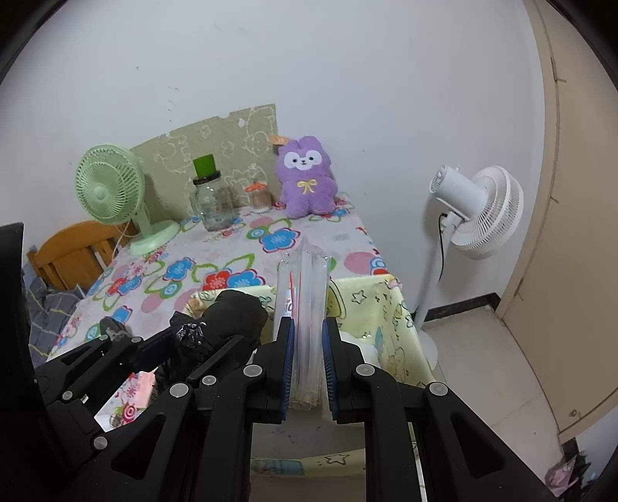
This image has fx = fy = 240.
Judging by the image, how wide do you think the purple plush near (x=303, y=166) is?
From the image, the width of the purple plush near (x=303, y=166) is estimated at 12.4cm.
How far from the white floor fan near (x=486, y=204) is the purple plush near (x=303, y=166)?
The white floor fan near (x=486, y=204) lies at a distance from the purple plush near (x=303, y=166) of about 48.6cm.
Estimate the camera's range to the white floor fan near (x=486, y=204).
In camera coordinates, the white floor fan near (x=486, y=204) has a depth of 48.2cm.
